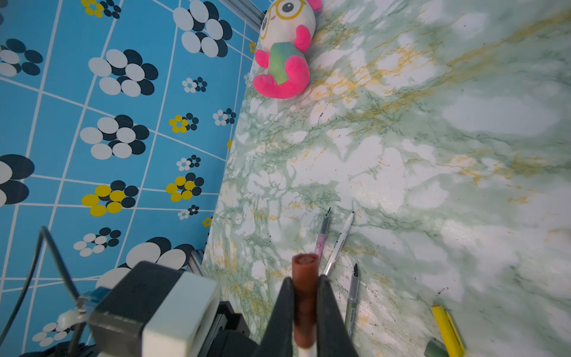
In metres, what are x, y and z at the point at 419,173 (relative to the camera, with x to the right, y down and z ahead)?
(0.140, 0.000, 0.238)

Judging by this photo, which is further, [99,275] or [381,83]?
[99,275]

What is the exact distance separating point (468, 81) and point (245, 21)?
0.634 meters

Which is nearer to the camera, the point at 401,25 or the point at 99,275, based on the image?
the point at 401,25

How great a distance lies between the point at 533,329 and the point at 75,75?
765 millimetres

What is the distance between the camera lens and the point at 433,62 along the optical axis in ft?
0.811

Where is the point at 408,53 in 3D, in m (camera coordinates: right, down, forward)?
(0.144, -0.153, 0.270)

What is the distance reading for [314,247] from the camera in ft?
1.072

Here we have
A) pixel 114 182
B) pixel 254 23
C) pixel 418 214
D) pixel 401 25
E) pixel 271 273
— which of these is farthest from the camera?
pixel 254 23

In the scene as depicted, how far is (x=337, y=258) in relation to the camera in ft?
0.953

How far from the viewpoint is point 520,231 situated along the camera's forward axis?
0.576 feet

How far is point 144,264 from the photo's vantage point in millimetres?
106

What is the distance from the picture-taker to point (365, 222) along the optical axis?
27.3 cm

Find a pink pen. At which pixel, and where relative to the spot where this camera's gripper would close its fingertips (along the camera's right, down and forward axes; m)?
[321, 238], offset (0.032, 0.044, 0.215)

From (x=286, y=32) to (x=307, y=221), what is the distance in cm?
32.2

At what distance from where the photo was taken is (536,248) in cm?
16.8

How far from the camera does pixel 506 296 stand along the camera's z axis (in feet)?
0.575

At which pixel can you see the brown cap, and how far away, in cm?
(305, 287), 8.3 cm

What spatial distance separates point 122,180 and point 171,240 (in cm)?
21.6
